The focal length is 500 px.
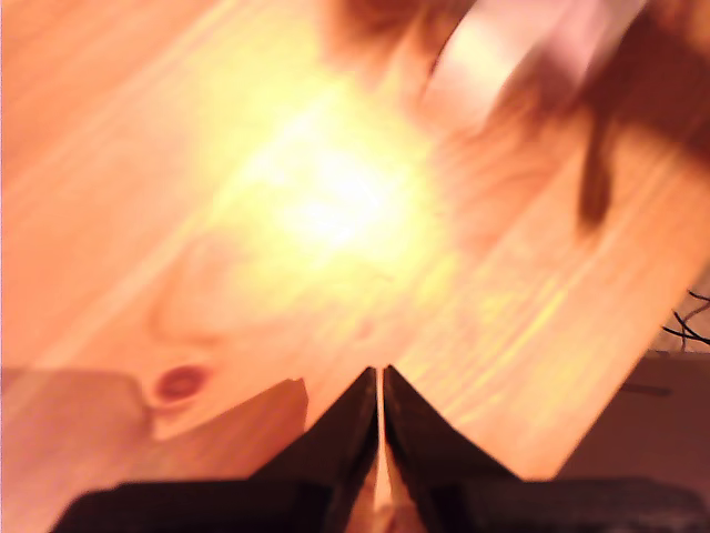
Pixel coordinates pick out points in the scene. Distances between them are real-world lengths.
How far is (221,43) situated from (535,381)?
0.594 ft

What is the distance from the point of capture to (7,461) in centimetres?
15.9

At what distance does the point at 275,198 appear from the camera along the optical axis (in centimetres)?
18.5

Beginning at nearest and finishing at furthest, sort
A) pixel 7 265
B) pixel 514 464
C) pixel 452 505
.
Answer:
pixel 452 505 < pixel 7 265 < pixel 514 464

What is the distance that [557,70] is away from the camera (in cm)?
22.0

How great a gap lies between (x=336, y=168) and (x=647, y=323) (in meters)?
0.159

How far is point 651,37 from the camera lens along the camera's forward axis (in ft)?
0.773

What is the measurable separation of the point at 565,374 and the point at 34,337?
0.202 m

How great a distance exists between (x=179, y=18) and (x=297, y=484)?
0.575 ft

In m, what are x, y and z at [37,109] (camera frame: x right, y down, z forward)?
(-0.107, -0.055, 0.164)

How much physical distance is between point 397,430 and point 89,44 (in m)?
0.162

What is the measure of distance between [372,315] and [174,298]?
72 millimetres

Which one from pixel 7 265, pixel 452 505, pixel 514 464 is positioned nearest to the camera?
pixel 452 505

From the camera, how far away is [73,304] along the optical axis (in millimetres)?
165

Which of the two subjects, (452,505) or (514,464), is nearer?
(452,505)

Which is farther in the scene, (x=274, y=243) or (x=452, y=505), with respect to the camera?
(x=274, y=243)

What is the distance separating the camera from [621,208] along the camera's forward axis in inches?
9.00

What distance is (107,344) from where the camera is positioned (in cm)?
16.8

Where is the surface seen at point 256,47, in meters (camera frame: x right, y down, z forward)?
(-0.040, -0.084, 0.185)

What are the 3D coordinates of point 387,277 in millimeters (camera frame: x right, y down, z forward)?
(8, 0, 196)

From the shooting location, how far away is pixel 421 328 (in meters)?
0.200

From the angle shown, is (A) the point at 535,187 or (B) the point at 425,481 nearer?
(B) the point at 425,481

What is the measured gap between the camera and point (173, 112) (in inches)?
6.92
